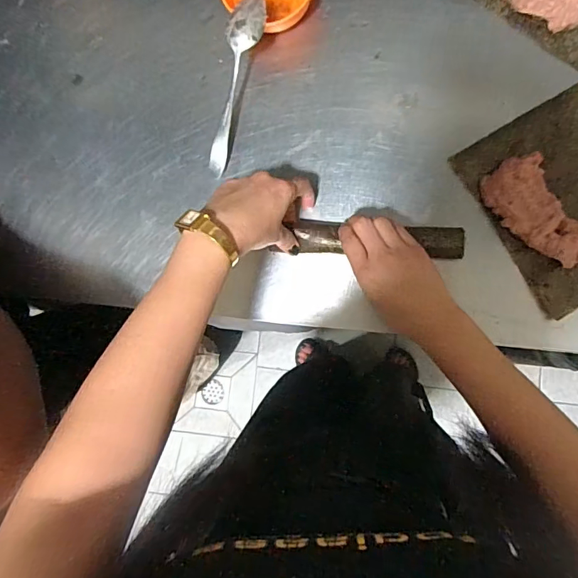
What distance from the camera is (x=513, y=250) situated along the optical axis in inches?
17.79

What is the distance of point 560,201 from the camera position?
1.398 feet

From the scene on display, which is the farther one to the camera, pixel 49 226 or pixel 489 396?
pixel 49 226

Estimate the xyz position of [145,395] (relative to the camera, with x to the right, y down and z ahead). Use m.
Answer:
(-0.095, 0.070, 0.308)

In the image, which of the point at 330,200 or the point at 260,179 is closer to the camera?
the point at 260,179

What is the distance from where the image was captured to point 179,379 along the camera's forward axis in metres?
0.330

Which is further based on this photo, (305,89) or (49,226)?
(49,226)

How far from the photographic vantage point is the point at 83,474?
0.282m

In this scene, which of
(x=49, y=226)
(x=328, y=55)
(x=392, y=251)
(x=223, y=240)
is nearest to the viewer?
(x=223, y=240)

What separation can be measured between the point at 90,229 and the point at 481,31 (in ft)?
1.652

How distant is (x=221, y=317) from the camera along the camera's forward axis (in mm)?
1065

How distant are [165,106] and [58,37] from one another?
173 millimetres

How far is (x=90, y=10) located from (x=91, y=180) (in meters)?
0.217

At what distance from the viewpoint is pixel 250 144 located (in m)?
0.511

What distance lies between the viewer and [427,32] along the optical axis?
473 millimetres

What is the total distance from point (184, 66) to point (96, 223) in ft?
0.712

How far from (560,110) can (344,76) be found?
0.236 m

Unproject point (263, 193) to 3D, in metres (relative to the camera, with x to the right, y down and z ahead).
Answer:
(-0.022, -0.086, 0.397)

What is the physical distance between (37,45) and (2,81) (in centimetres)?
6.5

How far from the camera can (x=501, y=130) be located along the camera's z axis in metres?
0.455

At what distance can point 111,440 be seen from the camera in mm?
295

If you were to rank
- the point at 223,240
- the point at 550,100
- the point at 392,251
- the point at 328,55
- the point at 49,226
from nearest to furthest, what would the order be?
1. the point at 223,240
2. the point at 392,251
3. the point at 550,100
4. the point at 328,55
5. the point at 49,226

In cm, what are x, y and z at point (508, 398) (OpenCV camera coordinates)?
(18.0, 8.9, 35.7)
